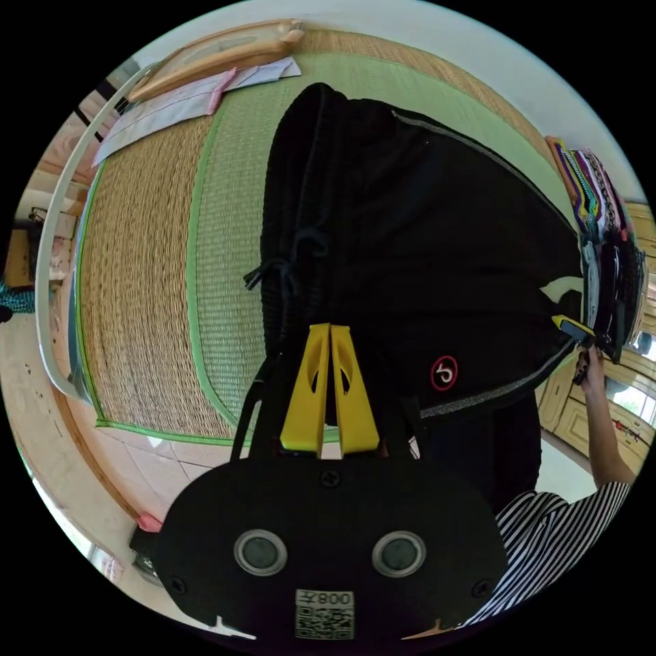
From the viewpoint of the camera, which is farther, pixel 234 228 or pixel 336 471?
pixel 234 228

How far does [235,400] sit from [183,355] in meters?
0.096

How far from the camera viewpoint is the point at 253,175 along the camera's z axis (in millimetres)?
191

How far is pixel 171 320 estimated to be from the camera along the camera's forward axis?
0.208 meters

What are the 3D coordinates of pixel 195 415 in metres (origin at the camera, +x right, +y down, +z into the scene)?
(-0.208, 0.125, 0.232)

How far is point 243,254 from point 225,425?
0.785 ft

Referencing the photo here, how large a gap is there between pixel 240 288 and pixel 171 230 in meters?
0.144

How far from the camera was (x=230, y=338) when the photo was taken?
0.726ft

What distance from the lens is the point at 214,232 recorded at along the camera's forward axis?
0.198 meters

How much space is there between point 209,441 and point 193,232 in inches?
12.07

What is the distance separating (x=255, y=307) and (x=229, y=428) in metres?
0.183

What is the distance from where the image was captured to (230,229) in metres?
0.201

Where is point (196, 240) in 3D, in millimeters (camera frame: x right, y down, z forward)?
(-175, -119, 195)

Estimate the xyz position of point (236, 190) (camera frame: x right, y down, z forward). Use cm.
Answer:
(-12.4, -18.5, 19.2)

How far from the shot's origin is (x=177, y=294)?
205 mm

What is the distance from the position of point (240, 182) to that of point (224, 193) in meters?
0.026

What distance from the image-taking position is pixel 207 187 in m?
0.183

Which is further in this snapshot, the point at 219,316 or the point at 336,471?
the point at 219,316

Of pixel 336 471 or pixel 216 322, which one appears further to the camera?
pixel 216 322

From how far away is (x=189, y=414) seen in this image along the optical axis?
0.230 meters

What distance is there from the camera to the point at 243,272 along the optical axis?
21.3 centimetres
